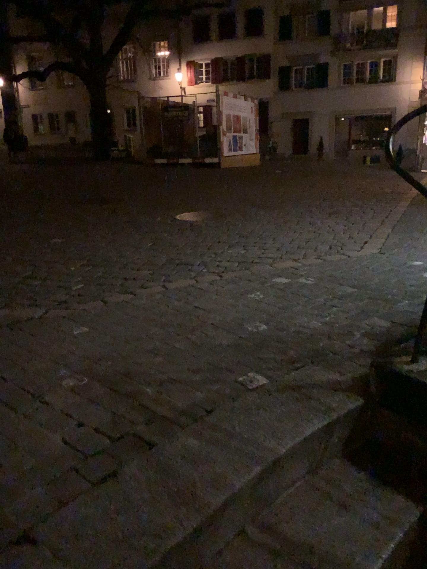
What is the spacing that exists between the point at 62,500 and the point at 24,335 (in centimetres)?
133

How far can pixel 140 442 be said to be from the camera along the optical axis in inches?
57.1

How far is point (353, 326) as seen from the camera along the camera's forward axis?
2.24 metres

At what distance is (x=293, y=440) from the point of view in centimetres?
146

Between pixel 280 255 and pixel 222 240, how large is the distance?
2.65 ft

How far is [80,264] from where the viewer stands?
3.79 metres

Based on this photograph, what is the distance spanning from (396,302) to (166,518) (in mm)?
1776

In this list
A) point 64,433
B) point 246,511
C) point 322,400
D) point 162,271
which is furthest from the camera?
point 162,271

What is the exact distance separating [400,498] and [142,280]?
7.27 ft

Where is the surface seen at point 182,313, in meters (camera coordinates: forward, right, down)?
(2.58, -0.17, 0.19)

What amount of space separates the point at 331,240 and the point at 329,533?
3033 mm

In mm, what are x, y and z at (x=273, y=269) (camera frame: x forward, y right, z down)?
(3346, 433, -66)

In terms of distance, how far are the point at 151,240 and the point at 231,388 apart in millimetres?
2931

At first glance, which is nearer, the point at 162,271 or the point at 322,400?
the point at 322,400

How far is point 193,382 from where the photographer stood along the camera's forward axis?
1816mm

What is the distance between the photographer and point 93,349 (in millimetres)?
2164

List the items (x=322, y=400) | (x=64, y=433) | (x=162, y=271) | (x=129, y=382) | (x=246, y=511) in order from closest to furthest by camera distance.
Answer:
(x=246, y=511), (x=64, y=433), (x=322, y=400), (x=129, y=382), (x=162, y=271)

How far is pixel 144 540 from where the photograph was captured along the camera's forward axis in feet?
3.61

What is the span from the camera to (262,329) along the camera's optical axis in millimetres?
2312

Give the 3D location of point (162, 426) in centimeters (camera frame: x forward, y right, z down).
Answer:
(153, -16, 48)

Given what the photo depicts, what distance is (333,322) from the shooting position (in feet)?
7.60

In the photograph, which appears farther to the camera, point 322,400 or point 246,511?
point 322,400

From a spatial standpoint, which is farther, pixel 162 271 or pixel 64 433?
pixel 162 271
